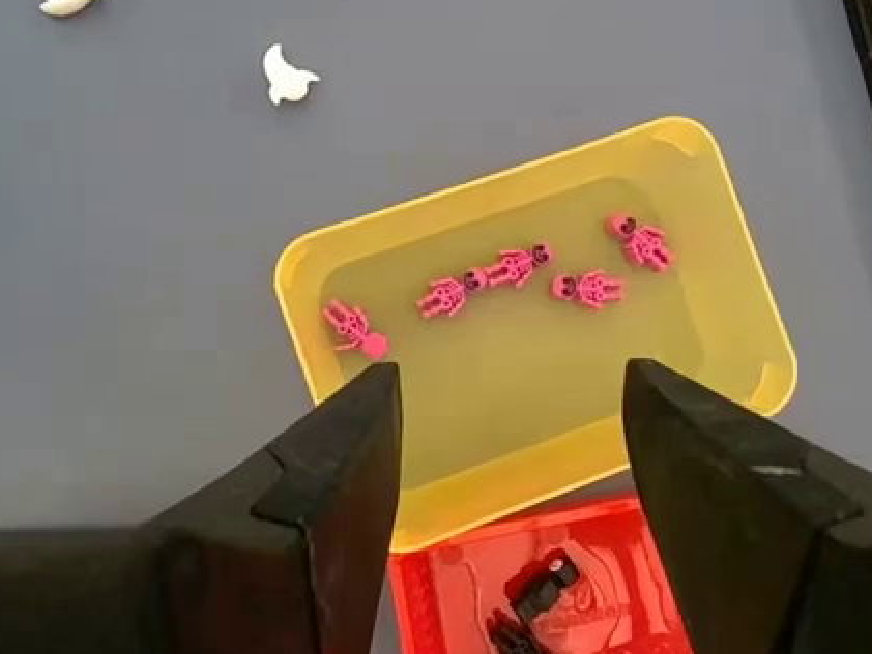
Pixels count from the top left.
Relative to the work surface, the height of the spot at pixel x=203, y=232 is 0 millimetres.
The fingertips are 214 millimetres off the work surface.
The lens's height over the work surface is 323 millimetres.
